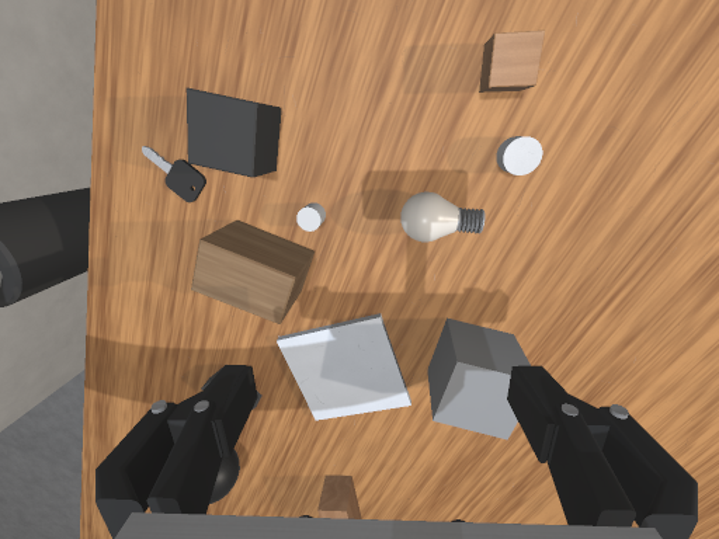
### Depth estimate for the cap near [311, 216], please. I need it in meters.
Looks like 0.232 meters.

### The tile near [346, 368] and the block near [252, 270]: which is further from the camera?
The tile is further.

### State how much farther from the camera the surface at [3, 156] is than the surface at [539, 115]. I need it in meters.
0.309 meters behind.

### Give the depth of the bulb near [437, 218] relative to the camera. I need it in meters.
0.206 meters.

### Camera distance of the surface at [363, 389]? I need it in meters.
Close to 0.301 meters.

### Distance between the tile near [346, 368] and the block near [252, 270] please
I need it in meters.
My estimate is 0.134 meters.

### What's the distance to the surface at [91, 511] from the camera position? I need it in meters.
The surface at [91, 511] sits about 0.455 meters away.

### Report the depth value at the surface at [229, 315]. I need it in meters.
The depth is 0.295 meters.

